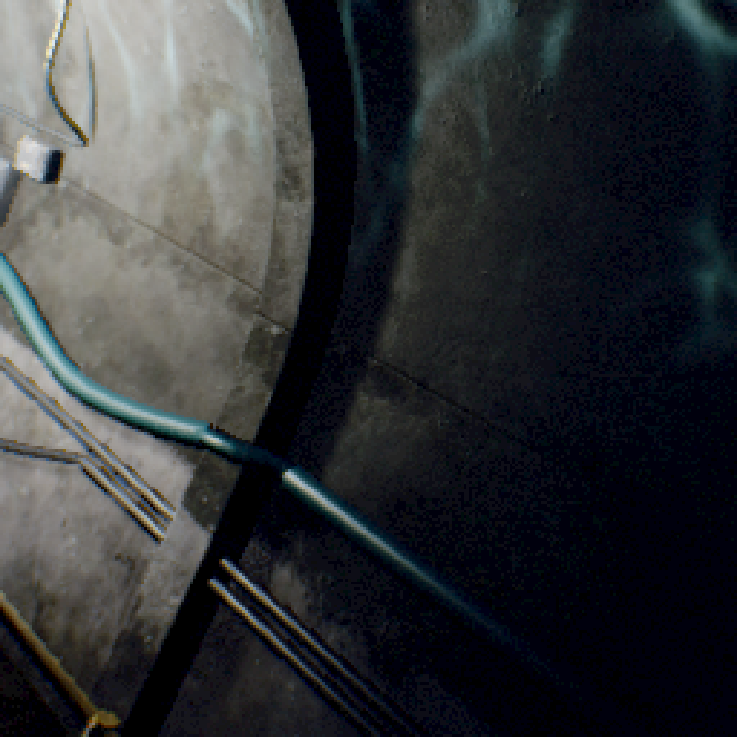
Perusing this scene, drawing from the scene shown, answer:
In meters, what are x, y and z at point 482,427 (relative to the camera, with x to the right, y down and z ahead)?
(0.46, 0.21, 3.64)

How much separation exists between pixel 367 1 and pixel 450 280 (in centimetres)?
112

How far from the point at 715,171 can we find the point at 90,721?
2281mm

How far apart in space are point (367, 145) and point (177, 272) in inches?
62.5

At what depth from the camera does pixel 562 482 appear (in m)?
3.40

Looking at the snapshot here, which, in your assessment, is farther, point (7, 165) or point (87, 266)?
point (7, 165)

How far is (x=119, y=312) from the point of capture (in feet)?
17.1

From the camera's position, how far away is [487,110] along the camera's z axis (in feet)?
10.3

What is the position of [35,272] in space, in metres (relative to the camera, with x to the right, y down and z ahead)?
(-1.96, -0.62, 5.76)

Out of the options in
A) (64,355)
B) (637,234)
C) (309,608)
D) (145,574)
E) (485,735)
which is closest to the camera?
(637,234)

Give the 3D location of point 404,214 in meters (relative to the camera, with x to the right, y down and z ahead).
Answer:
(0.16, -0.64, 3.72)

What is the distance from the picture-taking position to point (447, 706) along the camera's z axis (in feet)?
12.0

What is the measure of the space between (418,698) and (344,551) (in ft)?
2.12

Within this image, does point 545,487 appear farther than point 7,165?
No

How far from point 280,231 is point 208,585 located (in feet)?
5.16

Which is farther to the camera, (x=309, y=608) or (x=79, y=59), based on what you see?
(x=79, y=59)

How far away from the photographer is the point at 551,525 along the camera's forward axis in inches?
135

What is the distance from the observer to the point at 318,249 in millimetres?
3896

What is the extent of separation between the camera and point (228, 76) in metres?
4.26

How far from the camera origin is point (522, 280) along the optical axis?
11.0 feet

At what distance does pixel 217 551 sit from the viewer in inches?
168

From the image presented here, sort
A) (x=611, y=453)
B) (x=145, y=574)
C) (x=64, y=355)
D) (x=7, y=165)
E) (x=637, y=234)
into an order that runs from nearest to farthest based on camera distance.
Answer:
(x=637, y=234), (x=611, y=453), (x=145, y=574), (x=64, y=355), (x=7, y=165)

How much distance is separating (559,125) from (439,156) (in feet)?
2.11
